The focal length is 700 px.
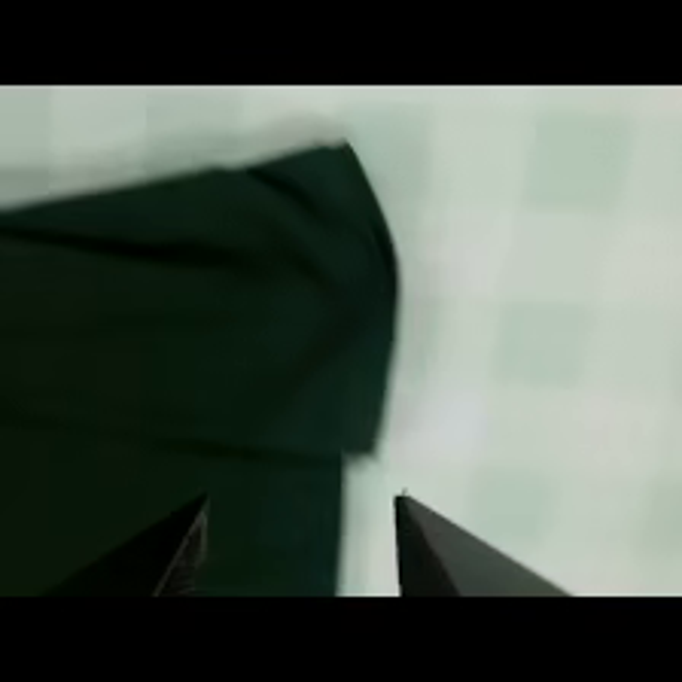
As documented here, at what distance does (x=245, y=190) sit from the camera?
0.301 meters

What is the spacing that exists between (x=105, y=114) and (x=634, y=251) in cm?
23.3

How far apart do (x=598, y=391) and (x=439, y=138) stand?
0.431 feet

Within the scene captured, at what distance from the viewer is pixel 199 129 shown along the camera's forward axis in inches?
11.72

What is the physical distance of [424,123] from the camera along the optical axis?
29.2 cm

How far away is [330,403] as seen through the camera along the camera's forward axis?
31.9 centimetres

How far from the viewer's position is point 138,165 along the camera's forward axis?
11.89 inches

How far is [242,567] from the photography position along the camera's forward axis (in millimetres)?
338

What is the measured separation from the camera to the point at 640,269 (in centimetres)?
30.0

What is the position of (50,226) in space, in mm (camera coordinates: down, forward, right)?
(-68, 310, -109)

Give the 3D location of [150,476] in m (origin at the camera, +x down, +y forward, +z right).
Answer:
(0.046, 0.330, -0.069)

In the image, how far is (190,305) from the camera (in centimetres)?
31.3

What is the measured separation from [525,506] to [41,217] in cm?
25.6

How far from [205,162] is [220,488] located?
148 millimetres

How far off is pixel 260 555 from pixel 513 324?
16.0 cm

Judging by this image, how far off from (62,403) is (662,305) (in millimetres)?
271

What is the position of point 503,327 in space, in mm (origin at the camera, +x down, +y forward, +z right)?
(-23, 308, 92)

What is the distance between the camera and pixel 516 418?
31.6 centimetres
